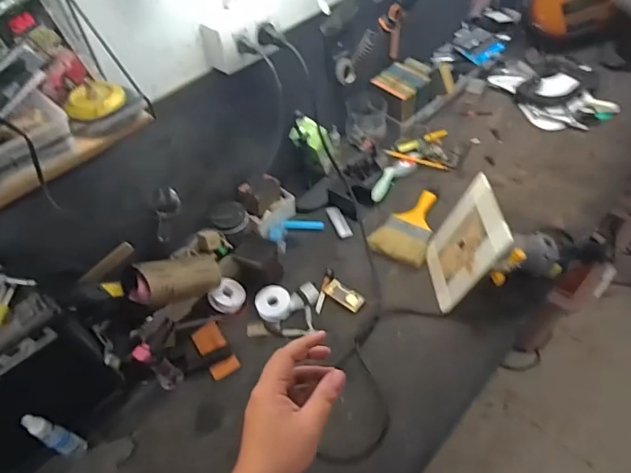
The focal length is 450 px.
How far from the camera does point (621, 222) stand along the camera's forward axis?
1.276 metres

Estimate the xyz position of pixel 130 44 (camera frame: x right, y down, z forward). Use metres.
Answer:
(-0.250, -0.259, 0.634)

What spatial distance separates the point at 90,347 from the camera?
694mm

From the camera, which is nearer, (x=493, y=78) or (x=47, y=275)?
(x=47, y=275)

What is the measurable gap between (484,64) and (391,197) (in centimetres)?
53.6

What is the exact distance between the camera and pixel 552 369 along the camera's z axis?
156.9 centimetres

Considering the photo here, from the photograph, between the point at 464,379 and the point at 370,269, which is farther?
the point at 370,269

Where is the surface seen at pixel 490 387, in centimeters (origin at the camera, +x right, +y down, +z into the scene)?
(57.0, 49.1, 143.4)

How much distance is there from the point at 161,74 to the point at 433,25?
2.605ft

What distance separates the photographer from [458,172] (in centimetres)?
103.4

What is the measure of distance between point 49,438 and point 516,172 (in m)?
1.015

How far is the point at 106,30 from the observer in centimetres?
59.8

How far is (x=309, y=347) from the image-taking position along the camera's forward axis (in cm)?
43.8

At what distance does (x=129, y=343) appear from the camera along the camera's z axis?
71.7 centimetres

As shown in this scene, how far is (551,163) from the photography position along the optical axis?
1019 millimetres

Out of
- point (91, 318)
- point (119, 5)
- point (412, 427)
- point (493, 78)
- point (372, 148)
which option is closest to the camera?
point (119, 5)

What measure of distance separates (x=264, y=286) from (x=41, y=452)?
1.433ft

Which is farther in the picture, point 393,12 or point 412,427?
point 393,12

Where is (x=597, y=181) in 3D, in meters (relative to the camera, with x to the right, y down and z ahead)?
(0.612, -0.119, 0.963)

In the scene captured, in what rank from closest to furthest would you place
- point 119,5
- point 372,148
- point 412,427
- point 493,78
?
1. point 119,5
2. point 412,427
3. point 372,148
4. point 493,78

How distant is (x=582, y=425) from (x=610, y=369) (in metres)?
0.227

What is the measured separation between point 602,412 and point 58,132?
1648mm

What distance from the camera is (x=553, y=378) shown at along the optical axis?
5.095 feet
